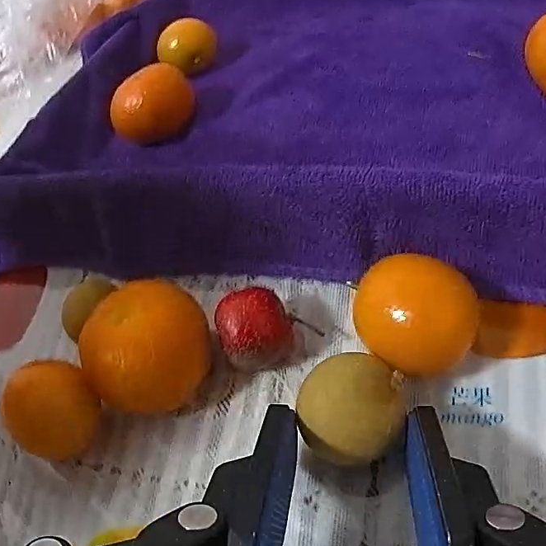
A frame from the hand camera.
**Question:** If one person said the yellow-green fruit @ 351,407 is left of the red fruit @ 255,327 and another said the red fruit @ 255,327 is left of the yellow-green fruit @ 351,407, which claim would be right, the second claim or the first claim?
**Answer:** the second claim

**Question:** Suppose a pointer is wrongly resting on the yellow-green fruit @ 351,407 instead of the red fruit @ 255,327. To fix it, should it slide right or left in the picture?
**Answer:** left

